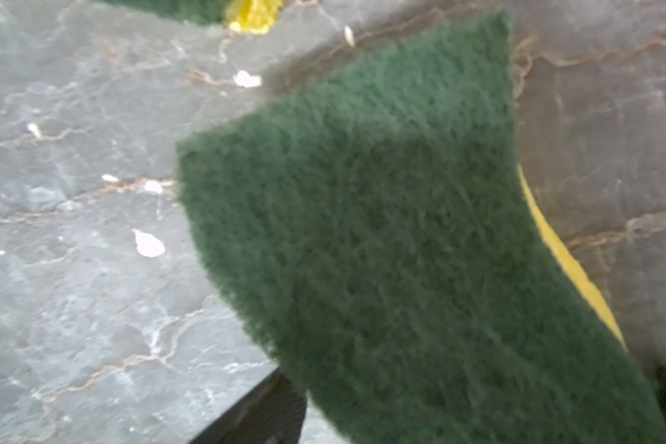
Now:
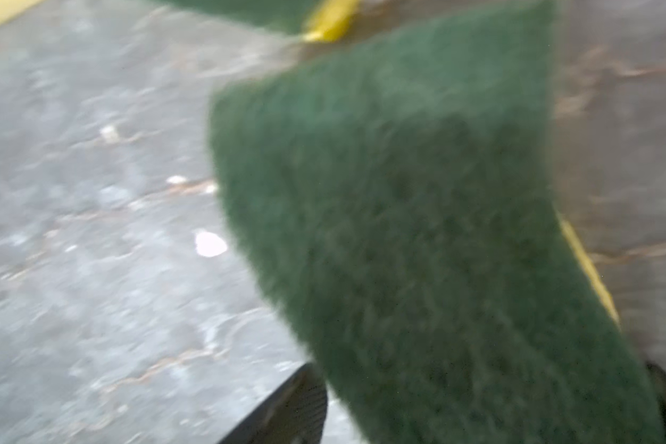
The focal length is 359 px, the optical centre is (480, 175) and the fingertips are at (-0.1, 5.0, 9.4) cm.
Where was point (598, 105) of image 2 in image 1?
[533, 95]
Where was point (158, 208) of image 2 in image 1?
[92, 208]
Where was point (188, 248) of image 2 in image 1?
[126, 249]
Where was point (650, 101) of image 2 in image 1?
[584, 91]
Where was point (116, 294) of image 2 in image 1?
[52, 300]
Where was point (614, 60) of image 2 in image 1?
[546, 50]
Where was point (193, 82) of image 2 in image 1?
[120, 76]
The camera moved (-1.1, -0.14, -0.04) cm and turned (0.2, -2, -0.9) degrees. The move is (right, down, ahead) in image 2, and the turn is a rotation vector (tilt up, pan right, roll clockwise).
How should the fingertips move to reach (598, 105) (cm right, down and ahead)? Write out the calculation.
In image 1: (533, 95)
Lens distortion: small
With the camera's turn undone = (533, 95) rotated by (-0.2, 2, 0.9) degrees = (547, 97)
Parallax in x = 547 − 598 = -51 px
Pixels from centre = 547 − 480 = 67 px
Depth = (focal length × move right − pixels from centre × move ahead) / parallax = (359 × (-1.1) − 67 × (-0.04)) / (-51) = (-394.9 − (-2.68)) / (-51) = -392.22 / (-51) = 7.7 cm
Right of the camera = (x − centre x) × depth / focal length = (598 − 480) × 7.7 / 359 = 2.5 cm
Down from the camera = (y − centre y) × depth / focal length = (105 − 175) × 7.7 / 359 = -1.5 cm
From the fingertips = (right, down, depth) − fingertips = (2.5, -1.5, 7.7) − (-0.1, 5.0, 9.4) = (2.6, -6.5, -1.7) cm
Between the fingers? no
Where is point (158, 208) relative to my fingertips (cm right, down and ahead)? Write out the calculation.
In image 1: (92, 208)
Lens distortion: small
With the camera's turn undone = (92, 208) rotated by (-0.2, 2, 0.9) degrees = (118, 202)
Parallax in x = 118 − 158 = -40 px
Pixels from centre = 118 − 480 = -362 px
Depth = (focal length × move right − pixels from centre × move ahead) / parallax = (359 × (-1.1) − (-362) × (-0.04)) / (-40) = (-394.9 − 14.48) / (-40) = -409.38 / (-40) = 10.2 cm
Right of the camera = (x − centre x) × depth / focal length = (158 − 480) × 10.2 / 359 = -9.1 cm
Down from the camera = (y − centre y) × depth / focal length = (208 − 175) × 10.2 / 359 = 0.9 cm
From the fingertips = (right, down, depth) − fingertips = (-9.1, 0.9, 10.2) − (-0.1, 5.0, 9.4) = (-9.0, -4.1, 0.8) cm
Between the fingers? no
